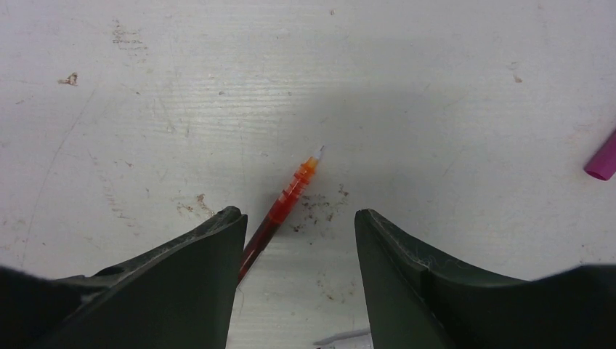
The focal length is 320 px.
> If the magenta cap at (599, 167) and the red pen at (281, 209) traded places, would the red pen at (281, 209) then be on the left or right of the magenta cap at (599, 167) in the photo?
right
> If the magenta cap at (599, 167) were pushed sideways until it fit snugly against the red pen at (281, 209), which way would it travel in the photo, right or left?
left
